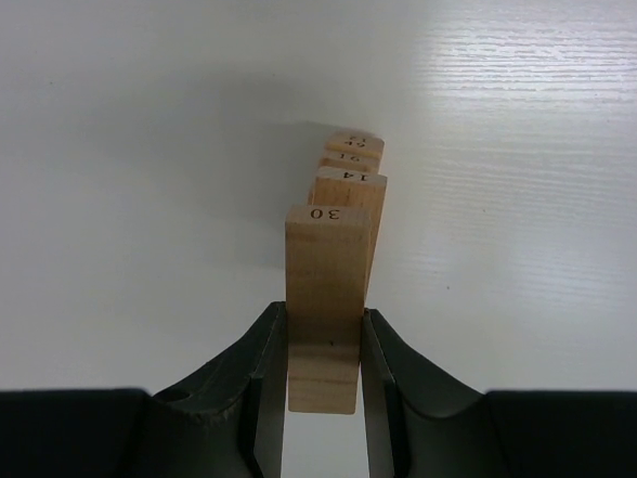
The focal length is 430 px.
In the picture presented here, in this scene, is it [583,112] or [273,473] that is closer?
[273,473]

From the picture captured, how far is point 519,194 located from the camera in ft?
0.725

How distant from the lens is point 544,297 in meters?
0.243

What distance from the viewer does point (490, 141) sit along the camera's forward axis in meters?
0.213

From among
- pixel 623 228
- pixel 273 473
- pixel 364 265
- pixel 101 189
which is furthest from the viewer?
pixel 101 189

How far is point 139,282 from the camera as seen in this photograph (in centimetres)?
28.7

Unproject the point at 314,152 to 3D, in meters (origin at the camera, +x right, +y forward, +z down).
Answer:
(-0.002, 0.230, -0.046)

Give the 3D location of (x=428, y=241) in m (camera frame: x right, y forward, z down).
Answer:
(0.062, 0.241, 0.001)

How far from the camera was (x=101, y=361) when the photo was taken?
0.325 metres

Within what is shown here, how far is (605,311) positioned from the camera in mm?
240

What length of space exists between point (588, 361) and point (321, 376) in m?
0.204

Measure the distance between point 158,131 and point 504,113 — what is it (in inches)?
7.20

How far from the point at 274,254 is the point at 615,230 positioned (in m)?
0.190

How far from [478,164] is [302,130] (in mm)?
93

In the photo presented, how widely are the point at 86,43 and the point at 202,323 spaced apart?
0.178 m

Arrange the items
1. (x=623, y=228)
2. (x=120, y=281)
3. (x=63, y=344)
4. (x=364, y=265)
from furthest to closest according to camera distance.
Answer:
(x=63, y=344) → (x=120, y=281) → (x=623, y=228) → (x=364, y=265)

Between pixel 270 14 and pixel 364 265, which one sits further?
pixel 270 14

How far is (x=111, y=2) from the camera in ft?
0.709

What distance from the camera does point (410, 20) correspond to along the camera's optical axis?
0.646 feet

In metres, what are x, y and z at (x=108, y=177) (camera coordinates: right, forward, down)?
(-0.125, 0.257, -0.037)

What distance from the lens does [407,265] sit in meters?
0.249

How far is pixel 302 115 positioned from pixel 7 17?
16.2 centimetres

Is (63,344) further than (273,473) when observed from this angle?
Yes
